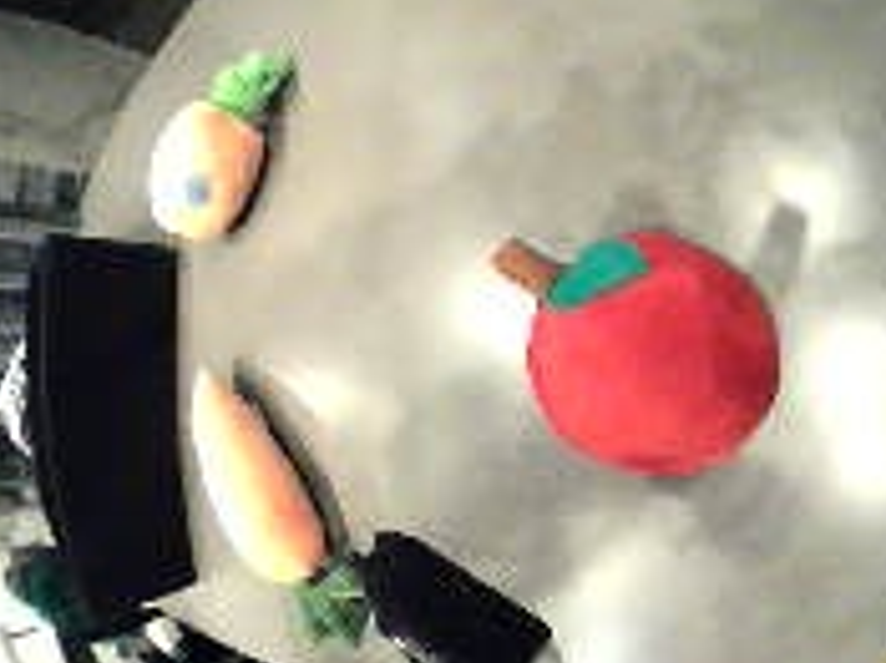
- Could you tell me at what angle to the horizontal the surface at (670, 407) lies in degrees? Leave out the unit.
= 27
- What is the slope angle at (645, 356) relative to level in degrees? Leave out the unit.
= 5
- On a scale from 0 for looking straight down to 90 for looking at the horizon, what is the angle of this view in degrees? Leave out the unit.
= 29
